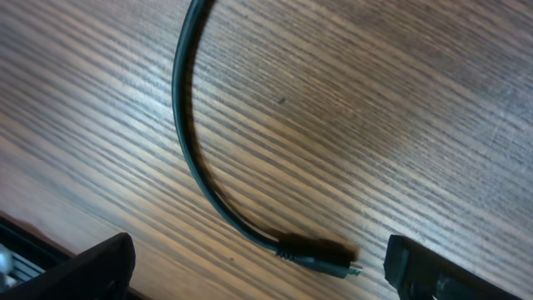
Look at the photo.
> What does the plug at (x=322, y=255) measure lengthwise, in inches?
Around 1.7in long.
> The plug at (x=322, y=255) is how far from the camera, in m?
Close to 0.143m.
